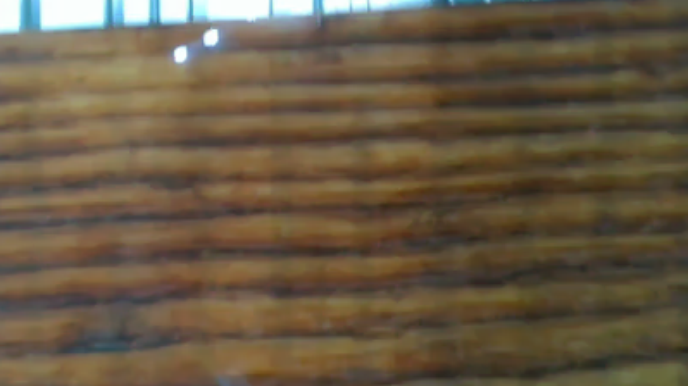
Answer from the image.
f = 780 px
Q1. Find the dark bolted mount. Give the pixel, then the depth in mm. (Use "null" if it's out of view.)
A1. null

Q2. Give the pixel coordinates of the board. (Use "null" if it's out of view.)
A2. column 309, row 230

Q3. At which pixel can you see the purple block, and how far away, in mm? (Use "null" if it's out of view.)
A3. null

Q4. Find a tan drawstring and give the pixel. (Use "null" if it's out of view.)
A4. null

